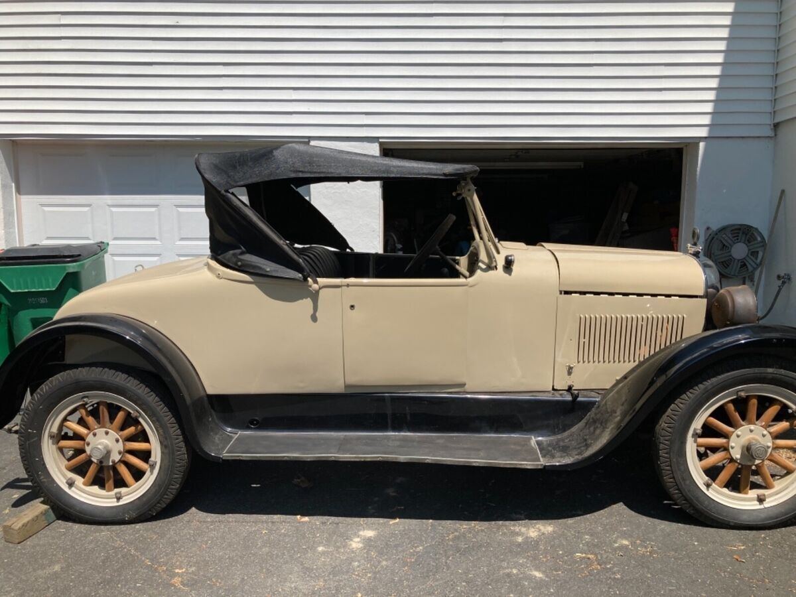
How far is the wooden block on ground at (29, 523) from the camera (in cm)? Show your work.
Opposite edges: (3, 539), (52, 509)
True size ~ 28.5 cm
Apparent size = sqrt((52 - 3)**2 + (539 - 509)**2) = 57 px
Focal length ~ 610 px
Depth = focal length * true size / apparent size = 610 * 28.5 / 57 = 305.0 cm
